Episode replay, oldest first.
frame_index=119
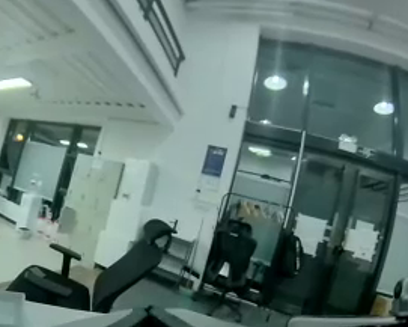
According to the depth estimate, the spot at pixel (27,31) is 190 cm from the camera.
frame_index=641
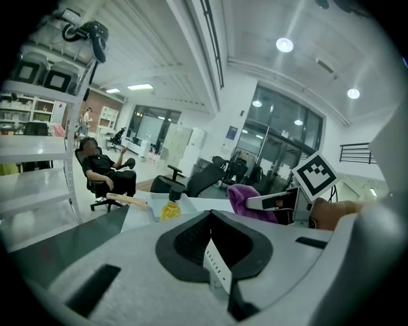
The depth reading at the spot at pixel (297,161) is 304 cm.
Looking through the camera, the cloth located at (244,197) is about 21 cm away.
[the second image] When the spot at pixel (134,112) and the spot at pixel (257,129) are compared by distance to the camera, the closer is the spot at pixel (257,129).
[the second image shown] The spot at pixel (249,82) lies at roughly 295 cm from the camera.
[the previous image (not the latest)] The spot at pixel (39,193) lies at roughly 383 cm from the camera.
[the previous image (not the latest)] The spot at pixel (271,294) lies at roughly 301 cm from the camera.
